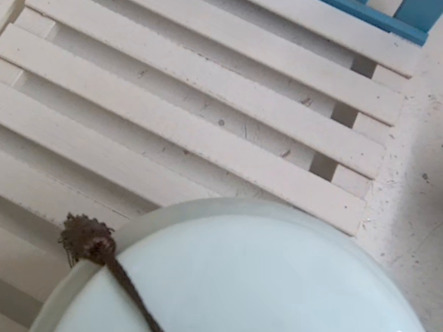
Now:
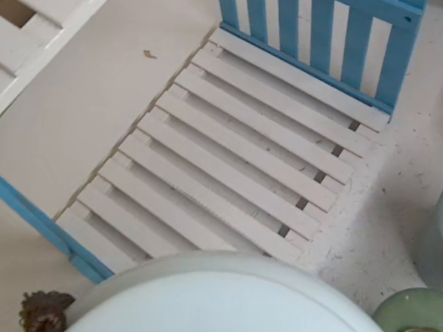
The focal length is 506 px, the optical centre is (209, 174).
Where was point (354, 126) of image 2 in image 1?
[366, 69]
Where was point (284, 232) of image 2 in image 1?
hidden
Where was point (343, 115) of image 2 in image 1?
[344, 51]
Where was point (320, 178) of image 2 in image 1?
[325, 169]
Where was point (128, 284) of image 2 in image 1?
moved
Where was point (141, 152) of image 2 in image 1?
out of view
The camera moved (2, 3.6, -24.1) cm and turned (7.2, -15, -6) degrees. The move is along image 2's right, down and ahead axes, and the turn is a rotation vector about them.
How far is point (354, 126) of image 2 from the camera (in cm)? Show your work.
Same point in image 1: (366, 69)
Lens distortion: small, but non-square pixels can throw off triangulation
Depth by eye ≈ 50.8 cm
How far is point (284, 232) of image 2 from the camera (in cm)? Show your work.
Same point in image 1: hidden, so can't triangulate
Depth by eye ≈ 47.2 cm
